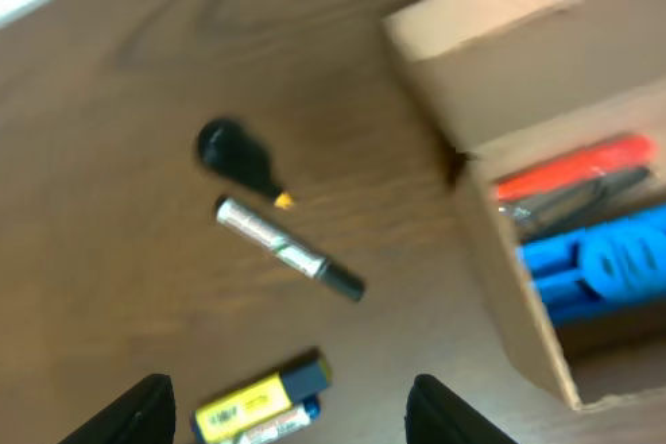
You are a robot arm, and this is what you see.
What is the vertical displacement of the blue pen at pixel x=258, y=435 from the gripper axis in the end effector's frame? 7.9 inches down.
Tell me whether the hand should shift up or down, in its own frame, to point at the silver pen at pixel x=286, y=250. Down.
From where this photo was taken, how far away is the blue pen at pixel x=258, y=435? Roughly 12.9 inches.
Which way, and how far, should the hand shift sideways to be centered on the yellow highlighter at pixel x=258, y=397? 0.8 inches to the left.
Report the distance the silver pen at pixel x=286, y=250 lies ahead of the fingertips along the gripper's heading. Roughly 9.1 inches.
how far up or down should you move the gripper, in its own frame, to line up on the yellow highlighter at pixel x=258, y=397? 6.9 inches down.
